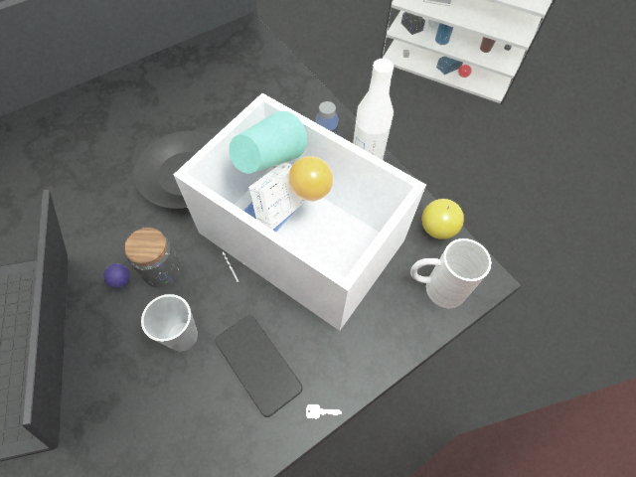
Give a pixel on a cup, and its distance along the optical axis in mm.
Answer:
(268, 142), 629 mm

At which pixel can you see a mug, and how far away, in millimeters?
(463, 264), 721 millimeters

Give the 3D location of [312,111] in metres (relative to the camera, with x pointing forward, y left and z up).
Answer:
(0.932, 0.011, 0.263)

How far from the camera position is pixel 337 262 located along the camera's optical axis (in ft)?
2.508

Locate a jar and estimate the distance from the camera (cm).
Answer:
(153, 257), 66.0 cm

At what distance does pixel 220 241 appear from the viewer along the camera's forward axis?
751 millimetres

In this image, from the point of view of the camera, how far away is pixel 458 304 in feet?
2.370

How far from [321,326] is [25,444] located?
44.1cm

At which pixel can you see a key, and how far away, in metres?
(318, 411), 0.649 metres

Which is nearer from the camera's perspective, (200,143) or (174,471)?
(174,471)

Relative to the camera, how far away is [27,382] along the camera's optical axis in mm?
487

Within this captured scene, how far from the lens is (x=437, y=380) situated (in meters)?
1.539

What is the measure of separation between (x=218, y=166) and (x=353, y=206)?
23.8cm

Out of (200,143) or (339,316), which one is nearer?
(339,316)

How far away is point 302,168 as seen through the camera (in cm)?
64.7

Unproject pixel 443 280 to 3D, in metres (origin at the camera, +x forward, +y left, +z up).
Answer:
(0.669, -0.187, -0.063)

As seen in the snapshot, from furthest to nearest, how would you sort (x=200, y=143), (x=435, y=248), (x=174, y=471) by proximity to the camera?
1. (x=200, y=143)
2. (x=435, y=248)
3. (x=174, y=471)

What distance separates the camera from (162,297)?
0.636 metres

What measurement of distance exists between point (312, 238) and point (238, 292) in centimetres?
15.7

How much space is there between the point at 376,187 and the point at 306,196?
115 millimetres

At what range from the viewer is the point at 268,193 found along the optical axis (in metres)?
0.659
